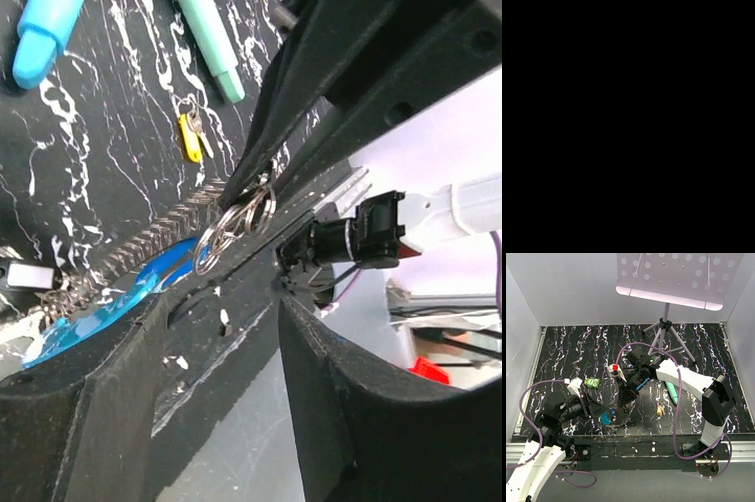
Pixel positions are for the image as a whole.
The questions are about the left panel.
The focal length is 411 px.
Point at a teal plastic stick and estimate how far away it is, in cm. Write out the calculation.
Pixel: (215, 54)
Endpoints: (201, 54), (229, 41)
Span in the image = √((229 − 201)² + (54 − 41)²) = 31 px
Physical span ≈ 3.3 cm
Distance from the camera = focal length × physical span / span in the image = 411 × 3.3 / 31 = 43.8 cm
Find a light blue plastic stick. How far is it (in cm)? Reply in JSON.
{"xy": [47, 32], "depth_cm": 27.6}
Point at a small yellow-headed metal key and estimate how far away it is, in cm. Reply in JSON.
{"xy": [189, 137], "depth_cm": 41.5}
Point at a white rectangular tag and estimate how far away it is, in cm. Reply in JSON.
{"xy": [30, 274], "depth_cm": 27.7}
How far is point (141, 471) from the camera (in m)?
0.112
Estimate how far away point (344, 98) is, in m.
0.163
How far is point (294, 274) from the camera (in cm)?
54.5
